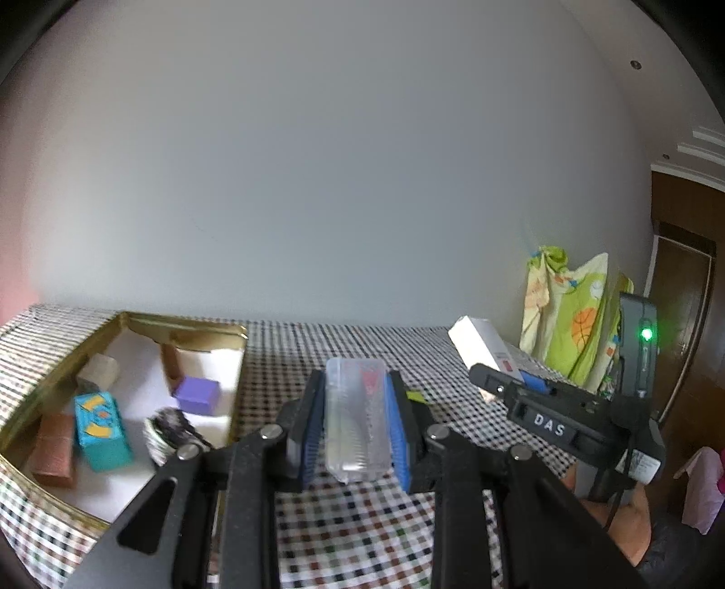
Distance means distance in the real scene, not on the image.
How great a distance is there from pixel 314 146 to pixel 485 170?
428 mm

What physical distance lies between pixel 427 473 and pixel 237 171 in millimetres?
526

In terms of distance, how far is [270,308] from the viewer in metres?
0.54

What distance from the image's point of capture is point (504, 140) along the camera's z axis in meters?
0.57

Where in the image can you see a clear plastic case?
[357, 422]

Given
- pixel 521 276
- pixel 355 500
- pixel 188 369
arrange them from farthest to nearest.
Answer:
pixel 521 276 > pixel 188 369 > pixel 355 500

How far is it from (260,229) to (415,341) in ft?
1.30

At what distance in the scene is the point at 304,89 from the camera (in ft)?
1.35

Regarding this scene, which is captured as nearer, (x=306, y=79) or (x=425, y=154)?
(x=306, y=79)

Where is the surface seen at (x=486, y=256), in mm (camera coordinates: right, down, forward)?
(352, -139, 676)

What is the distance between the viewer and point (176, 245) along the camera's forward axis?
0.43 metres

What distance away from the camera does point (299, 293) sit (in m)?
0.55

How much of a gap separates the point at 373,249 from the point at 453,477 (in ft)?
1.77

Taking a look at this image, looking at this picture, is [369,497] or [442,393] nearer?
[369,497]

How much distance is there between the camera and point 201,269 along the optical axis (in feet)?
1.53

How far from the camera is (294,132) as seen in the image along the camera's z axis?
442mm

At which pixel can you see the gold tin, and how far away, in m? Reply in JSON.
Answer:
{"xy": [136, 324], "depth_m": 0.310}

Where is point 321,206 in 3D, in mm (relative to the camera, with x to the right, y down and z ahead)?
(-66, -196, 506)

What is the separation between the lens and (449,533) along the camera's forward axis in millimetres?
42
